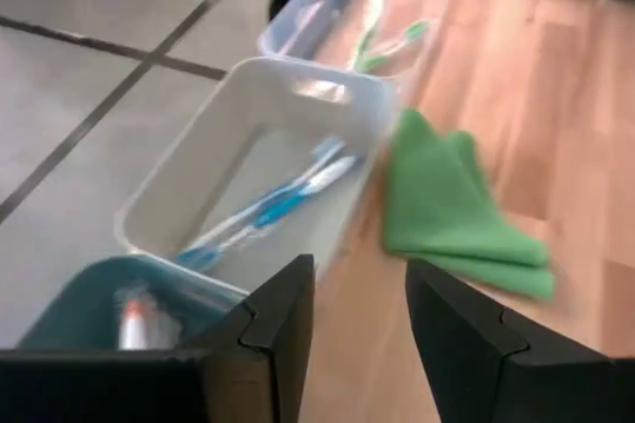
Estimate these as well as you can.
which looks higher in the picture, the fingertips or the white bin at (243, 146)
The white bin at (243, 146)

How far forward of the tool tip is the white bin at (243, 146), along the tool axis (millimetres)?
266 mm

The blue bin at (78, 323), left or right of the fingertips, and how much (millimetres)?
Left by 164 mm

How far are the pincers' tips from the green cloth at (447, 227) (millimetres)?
215 mm

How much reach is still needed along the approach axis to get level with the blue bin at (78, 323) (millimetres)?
99 mm

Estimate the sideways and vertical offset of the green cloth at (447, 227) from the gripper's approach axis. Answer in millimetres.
Right by 85 mm and down by 60 mm

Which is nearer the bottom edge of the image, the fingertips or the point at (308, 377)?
The point at (308, 377)

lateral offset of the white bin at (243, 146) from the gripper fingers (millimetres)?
Left by 91 mm

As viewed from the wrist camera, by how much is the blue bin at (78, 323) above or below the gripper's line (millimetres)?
Down by 88 mm

